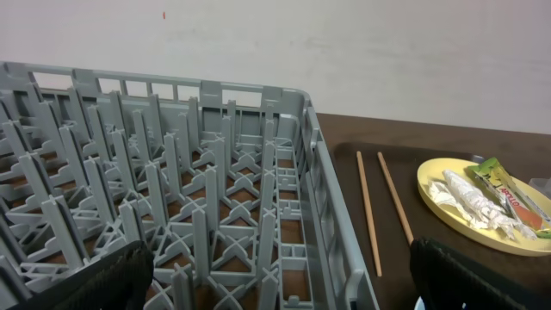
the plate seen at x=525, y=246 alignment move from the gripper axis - right 289mm and down 164mm
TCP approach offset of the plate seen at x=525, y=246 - 173mm
